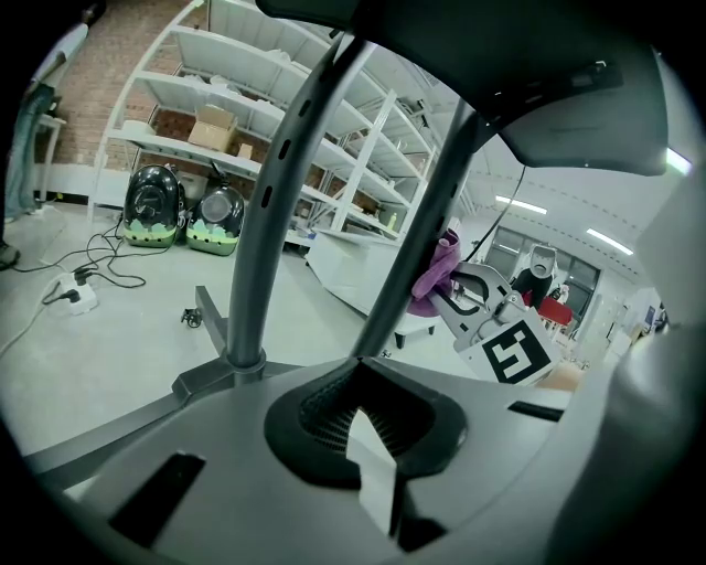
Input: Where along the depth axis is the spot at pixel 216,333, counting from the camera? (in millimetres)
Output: 244 mm
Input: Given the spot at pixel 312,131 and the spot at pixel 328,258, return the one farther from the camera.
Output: the spot at pixel 328,258
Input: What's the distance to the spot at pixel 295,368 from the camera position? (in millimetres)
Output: 266 mm
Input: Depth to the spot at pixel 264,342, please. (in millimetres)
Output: 433 mm
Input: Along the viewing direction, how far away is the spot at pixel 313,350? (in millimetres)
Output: 494 mm
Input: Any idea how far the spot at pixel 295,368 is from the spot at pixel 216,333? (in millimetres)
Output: 159 mm
